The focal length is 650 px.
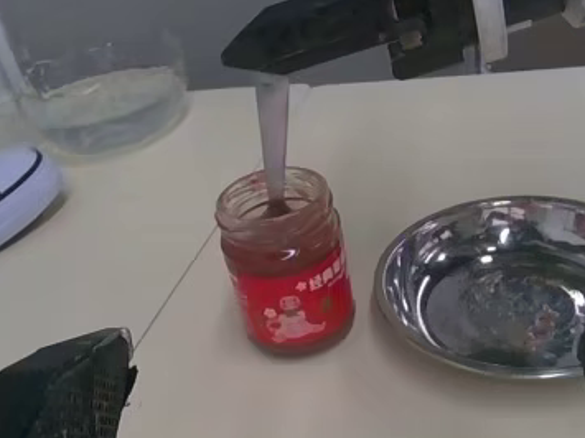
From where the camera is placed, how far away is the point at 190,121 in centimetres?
63.8

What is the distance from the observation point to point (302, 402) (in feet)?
0.97

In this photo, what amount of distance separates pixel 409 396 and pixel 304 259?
7.7 cm

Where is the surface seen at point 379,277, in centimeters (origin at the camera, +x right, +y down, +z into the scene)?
(4.3, 3.0, 32.6)

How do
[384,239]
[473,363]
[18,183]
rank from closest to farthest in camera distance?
[473,363] → [384,239] → [18,183]

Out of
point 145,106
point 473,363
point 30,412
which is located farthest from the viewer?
point 145,106

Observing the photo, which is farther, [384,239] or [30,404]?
[384,239]

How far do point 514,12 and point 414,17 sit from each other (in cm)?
3.5

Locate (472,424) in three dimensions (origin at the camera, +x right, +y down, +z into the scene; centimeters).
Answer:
(7.5, 8.6, 26.6)

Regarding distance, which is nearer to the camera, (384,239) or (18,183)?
(384,239)

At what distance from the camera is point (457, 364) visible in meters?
0.27

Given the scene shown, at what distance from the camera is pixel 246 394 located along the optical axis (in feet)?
1.00

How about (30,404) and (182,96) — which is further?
(182,96)

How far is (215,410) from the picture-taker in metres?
0.30

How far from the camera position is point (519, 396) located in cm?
27.3

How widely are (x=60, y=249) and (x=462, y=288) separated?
0.28m

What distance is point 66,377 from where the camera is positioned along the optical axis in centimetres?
7.4

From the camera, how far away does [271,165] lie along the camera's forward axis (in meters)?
0.30

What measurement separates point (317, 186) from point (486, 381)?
0.12 meters

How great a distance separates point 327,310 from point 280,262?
0.04 metres

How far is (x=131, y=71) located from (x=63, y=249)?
11.25 inches

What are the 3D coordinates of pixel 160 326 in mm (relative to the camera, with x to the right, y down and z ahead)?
(-74, 61, 363)

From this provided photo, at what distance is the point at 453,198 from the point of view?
0.42 m
